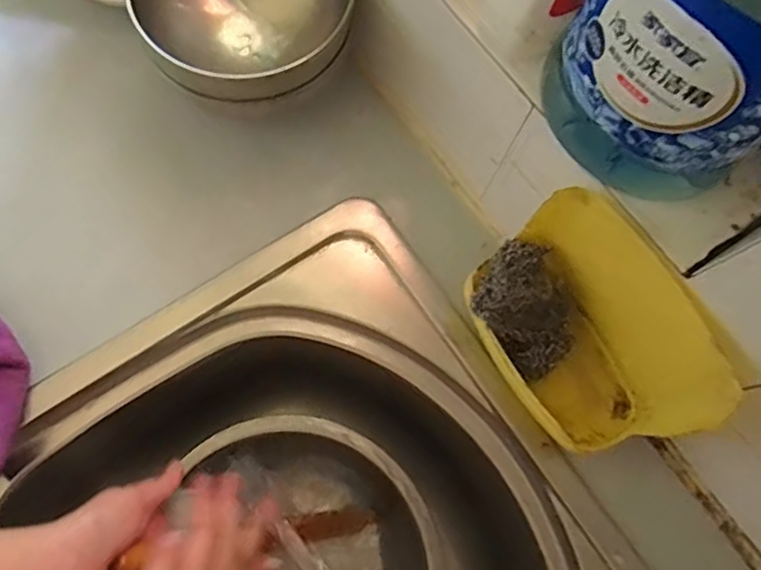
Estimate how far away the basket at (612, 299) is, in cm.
40.2
